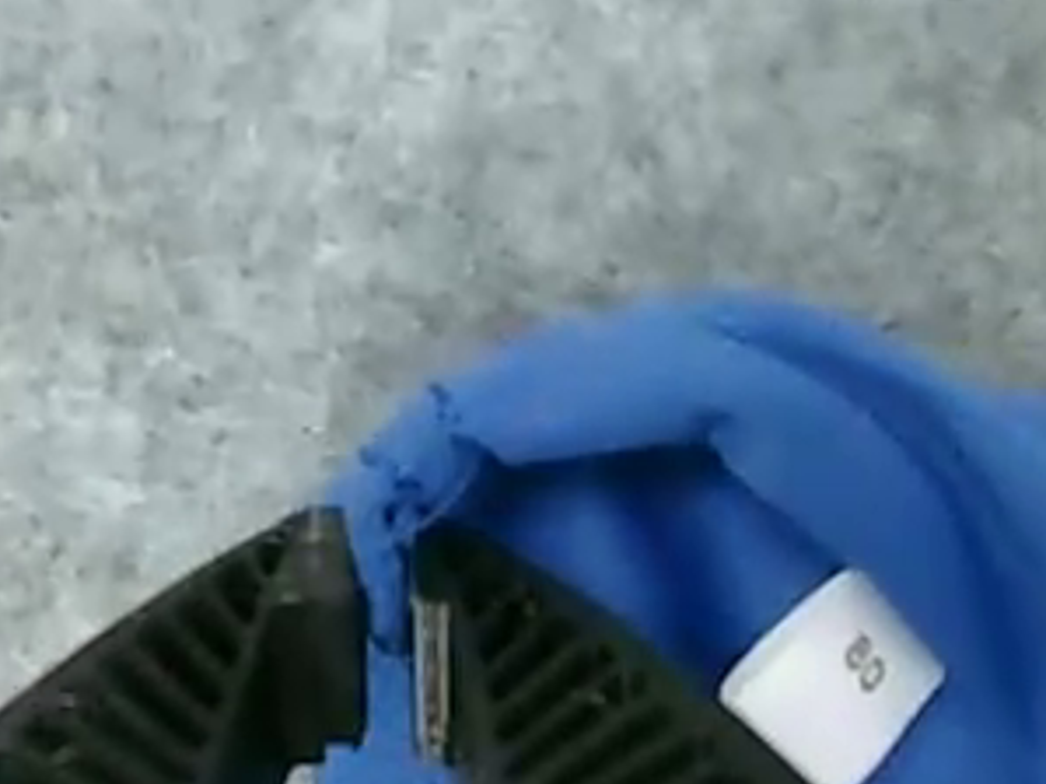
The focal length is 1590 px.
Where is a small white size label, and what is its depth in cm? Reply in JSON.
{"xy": [841, 680], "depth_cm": 12.8}
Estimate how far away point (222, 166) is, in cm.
13.3
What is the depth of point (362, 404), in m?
0.14
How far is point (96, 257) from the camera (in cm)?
13.5
